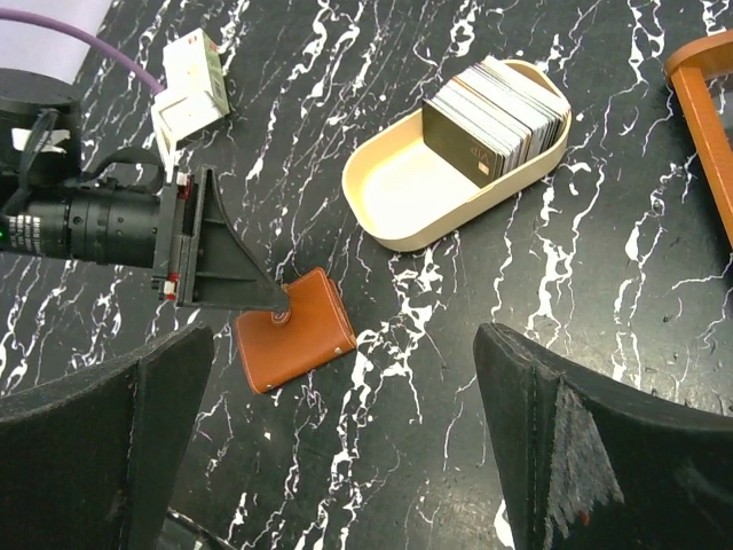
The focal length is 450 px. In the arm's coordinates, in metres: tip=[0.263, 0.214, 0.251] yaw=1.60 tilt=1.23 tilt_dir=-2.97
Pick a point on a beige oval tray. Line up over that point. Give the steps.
Beige oval tray: pixel (408, 197)
Spot straight below the gripper: (462, 388)
Error right in the picture ≈ -0.034 m
Error up in the picture ≈ 0.171 m
Picture right, in the arm's axes = (cos(yaw), sin(yaw)) = (cos(1.60), sin(1.60)) = (-0.029, 1.000)
Picture up, in the arm's axes = (-sin(yaw), cos(yaw)) = (-1.000, -0.029)
Move = error right × picture right + error up × picture up = -0.034 × (-0.029, 1.000) + 0.171 × (-1.000, -0.029) = (-0.170, -0.039) m
Target = tip + move = (0.263, 0.214) + (-0.170, -0.039) = (0.093, 0.175) m
Length of the move = √((-0.170)² + (-0.039)²) = 0.174 m
Lined up to begin with (within 0.02 m)? 0.174 ≥ 0.02, so no
